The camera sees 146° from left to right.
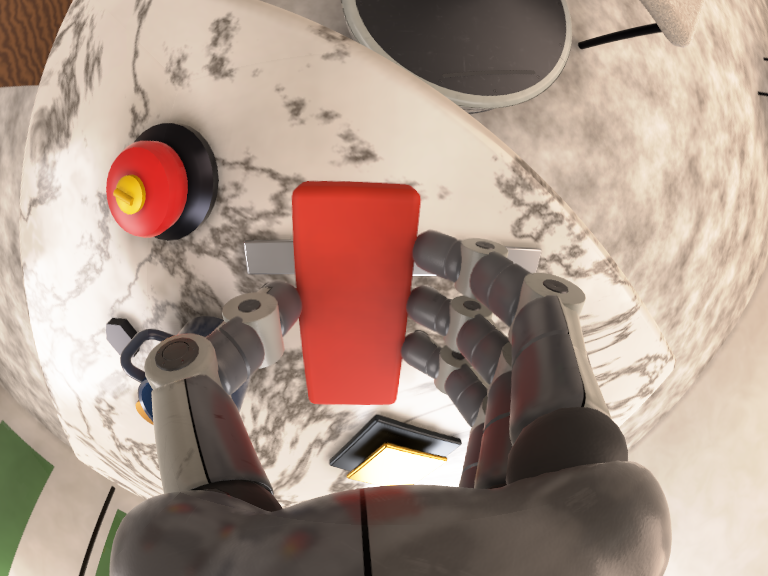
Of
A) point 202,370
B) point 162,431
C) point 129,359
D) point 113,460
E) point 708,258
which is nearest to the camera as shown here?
point 162,431

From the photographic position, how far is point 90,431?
36.3 cm

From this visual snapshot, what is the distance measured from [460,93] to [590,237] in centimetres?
49.7

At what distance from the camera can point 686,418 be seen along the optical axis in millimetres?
1765

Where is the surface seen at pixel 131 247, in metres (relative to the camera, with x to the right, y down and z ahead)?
(-0.244, -0.039, 0.219)

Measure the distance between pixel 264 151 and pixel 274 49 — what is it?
8.1 cm

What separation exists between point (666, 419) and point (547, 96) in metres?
3.407

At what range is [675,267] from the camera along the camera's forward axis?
3.770ft

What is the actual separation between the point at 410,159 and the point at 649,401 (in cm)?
297.1

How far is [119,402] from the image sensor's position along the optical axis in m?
0.317

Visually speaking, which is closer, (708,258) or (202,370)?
(202,370)

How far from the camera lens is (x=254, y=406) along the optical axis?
0.320m

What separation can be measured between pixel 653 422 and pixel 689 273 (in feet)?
6.373

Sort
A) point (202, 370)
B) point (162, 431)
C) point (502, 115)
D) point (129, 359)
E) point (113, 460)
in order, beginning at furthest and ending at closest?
point (502, 115) > point (113, 460) > point (129, 359) > point (202, 370) > point (162, 431)

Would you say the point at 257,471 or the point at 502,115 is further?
the point at 502,115

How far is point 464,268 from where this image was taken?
4.92 inches

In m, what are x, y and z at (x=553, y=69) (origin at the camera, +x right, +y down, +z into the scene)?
(0.423, -0.545, 0.531)

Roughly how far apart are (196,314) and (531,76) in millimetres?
813

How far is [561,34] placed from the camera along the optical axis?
0.480 meters

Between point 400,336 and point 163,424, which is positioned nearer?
point 163,424

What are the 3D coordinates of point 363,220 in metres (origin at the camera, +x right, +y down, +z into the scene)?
(-0.009, -0.030, 0.134)

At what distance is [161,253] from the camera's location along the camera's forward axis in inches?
8.89

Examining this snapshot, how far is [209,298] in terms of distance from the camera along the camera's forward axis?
25.1cm
